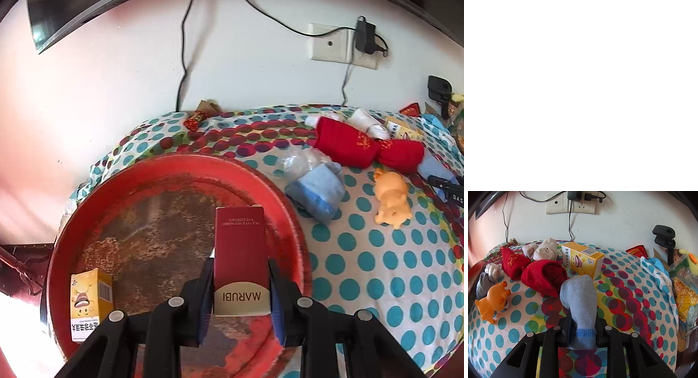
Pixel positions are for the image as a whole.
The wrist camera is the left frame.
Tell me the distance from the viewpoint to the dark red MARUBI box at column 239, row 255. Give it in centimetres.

Approximately 10 centimetres.

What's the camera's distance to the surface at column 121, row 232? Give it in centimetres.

Depth: 25 centimetres.

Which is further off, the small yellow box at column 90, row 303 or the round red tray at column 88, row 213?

The round red tray is further.

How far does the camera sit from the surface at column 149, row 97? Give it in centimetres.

39 centimetres.

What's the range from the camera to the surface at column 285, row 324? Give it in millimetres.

Looks like 61 millimetres.

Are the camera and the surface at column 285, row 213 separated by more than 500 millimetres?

nope

